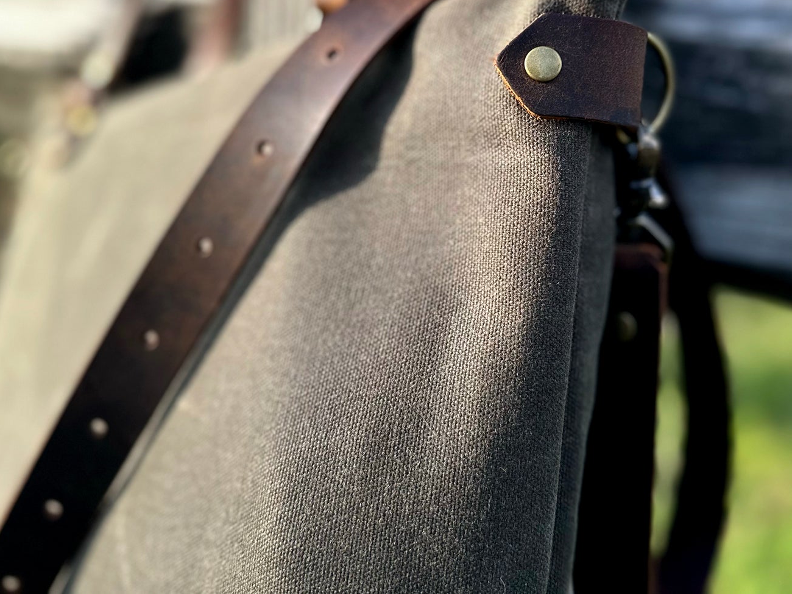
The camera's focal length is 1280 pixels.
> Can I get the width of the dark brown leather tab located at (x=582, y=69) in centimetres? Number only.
2.5
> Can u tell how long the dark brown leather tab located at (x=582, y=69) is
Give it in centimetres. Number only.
3.6
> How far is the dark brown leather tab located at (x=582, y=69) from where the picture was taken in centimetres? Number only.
31.4
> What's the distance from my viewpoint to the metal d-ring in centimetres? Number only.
35.4
